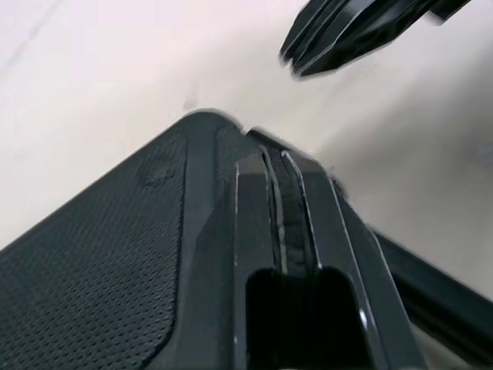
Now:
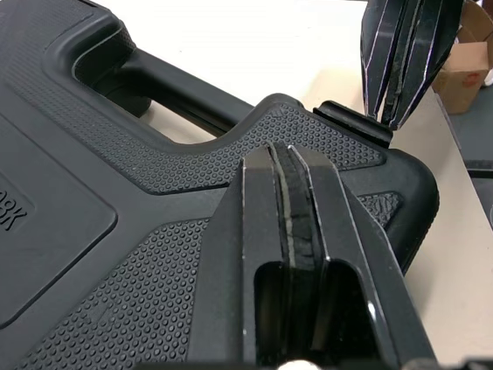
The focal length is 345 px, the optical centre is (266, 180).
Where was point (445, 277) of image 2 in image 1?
out of view
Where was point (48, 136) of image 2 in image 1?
out of view
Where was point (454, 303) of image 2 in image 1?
out of view
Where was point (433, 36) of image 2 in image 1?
moved
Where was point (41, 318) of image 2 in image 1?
out of view
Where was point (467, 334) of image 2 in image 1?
out of view
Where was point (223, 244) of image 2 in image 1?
on the gripper
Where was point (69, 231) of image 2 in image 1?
out of view
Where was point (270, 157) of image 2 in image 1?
on the gripper
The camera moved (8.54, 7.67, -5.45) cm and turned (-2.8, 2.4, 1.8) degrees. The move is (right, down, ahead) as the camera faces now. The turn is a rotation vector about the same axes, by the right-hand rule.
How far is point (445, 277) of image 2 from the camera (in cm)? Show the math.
In image 1: out of view, so can't triangulate
Depth: about 14.1 cm
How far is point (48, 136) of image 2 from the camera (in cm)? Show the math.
In image 1: out of view, so can't triangulate
Depth: about 13.4 cm
